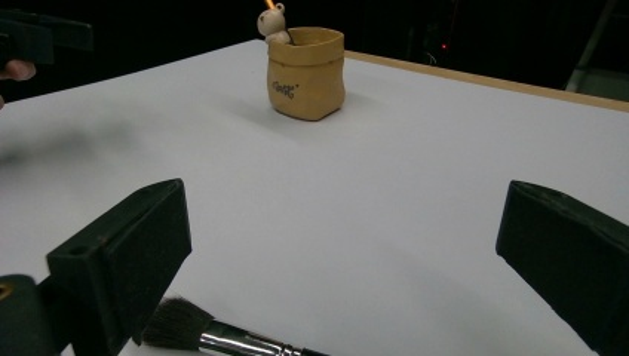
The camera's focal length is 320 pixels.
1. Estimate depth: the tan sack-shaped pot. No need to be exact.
roughly 12 inches
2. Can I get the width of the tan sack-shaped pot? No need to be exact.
roughly 3 inches
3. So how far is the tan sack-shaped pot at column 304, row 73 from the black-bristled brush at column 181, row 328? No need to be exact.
roughly 9 inches
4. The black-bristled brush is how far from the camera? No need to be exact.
roughly 6 inches
